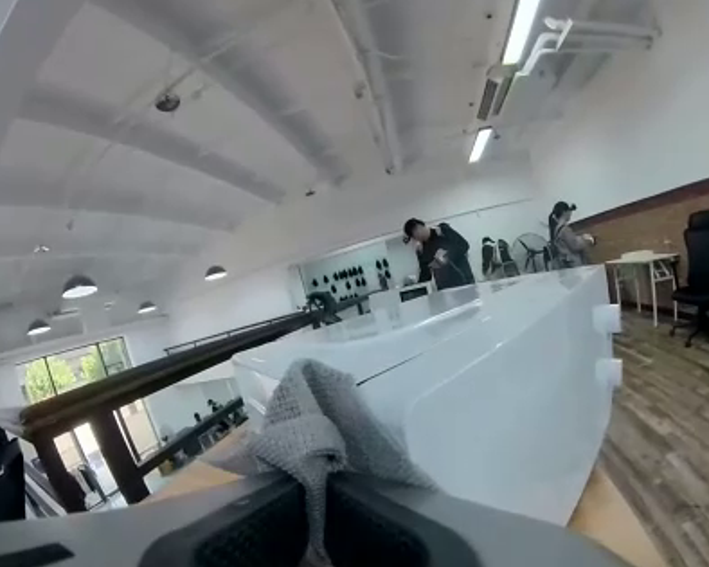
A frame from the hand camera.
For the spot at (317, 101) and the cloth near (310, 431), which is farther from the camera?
The spot at (317, 101)
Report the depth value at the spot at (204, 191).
14.7 feet
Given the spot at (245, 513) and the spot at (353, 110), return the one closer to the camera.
The spot at (245, 513)
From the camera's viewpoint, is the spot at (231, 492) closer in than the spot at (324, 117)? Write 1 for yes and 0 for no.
1
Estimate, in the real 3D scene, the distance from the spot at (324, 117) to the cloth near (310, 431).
15.1 feet
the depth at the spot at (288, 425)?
0.3 feet
